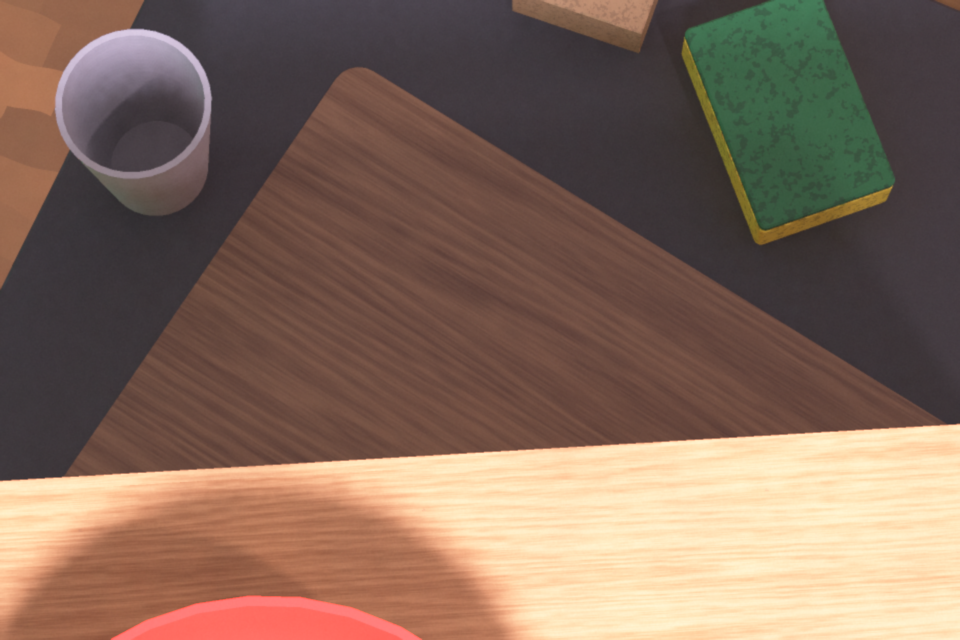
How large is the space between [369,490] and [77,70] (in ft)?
1.408

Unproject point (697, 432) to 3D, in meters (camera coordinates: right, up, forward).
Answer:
(0.104, -0.054, 1.482)

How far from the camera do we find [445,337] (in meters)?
1.494

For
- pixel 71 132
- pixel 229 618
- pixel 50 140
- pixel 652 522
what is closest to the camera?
pixel 229 618

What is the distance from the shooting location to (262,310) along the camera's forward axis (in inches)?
58.94

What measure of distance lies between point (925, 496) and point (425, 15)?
54.8 centimetres

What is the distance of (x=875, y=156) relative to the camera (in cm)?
148.1

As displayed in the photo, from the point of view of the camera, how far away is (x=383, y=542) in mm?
1057

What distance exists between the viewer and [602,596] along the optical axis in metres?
1.052

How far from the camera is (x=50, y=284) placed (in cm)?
150.2

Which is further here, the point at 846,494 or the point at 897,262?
the point at 897,262

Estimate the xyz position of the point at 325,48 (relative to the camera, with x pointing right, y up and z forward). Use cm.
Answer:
(-7.6, 13.4, 152.9)

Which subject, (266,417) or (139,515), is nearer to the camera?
(139,515)

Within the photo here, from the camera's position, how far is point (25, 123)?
237.8 centimetres

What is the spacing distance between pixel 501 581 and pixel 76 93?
47.1cm

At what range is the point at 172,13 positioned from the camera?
5.032ft

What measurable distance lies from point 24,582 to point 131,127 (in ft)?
1.626

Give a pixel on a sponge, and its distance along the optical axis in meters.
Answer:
[787,116], 1.486 meters
